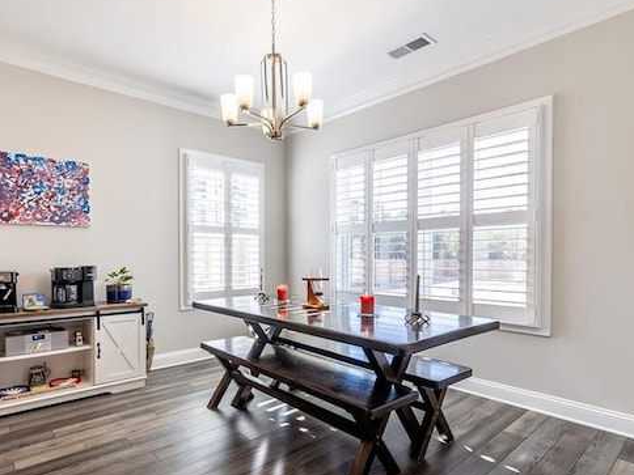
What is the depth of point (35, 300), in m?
3.20
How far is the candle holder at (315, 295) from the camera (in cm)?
279.5
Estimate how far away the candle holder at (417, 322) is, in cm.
225.2
